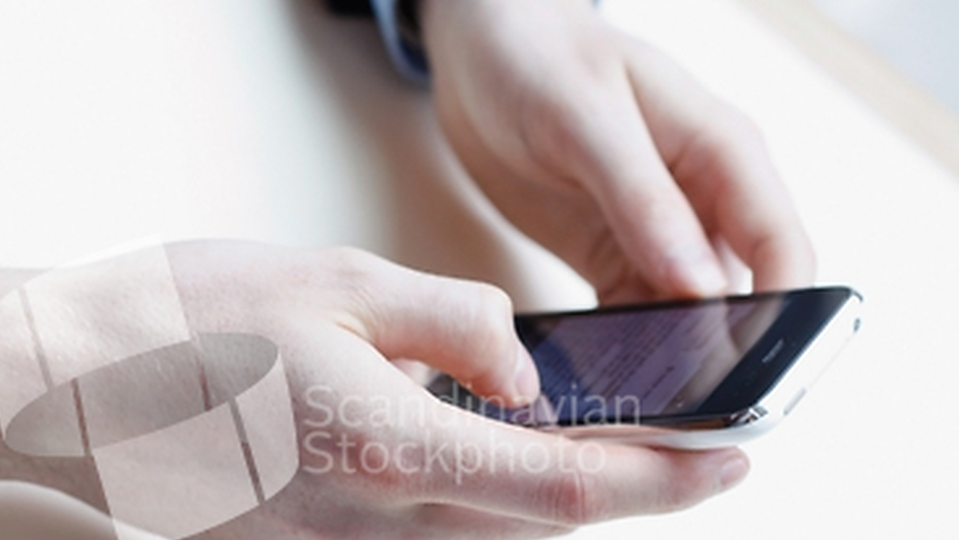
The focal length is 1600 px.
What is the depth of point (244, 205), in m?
0.44
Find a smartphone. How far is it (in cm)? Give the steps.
Pixel: (677, 368)
Opposite edges: (436, 394), (855, 331)
Size in the image = √((855 − 436)² + (394 − 331)²) = 424 px
Physical size ≈ 10.1 cm
Distance = focal length × physical size ÷ size in the image = 1600 × 10.1 ÷ 424 = 38.1 cm
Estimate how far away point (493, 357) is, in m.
0.36
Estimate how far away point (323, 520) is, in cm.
36.3
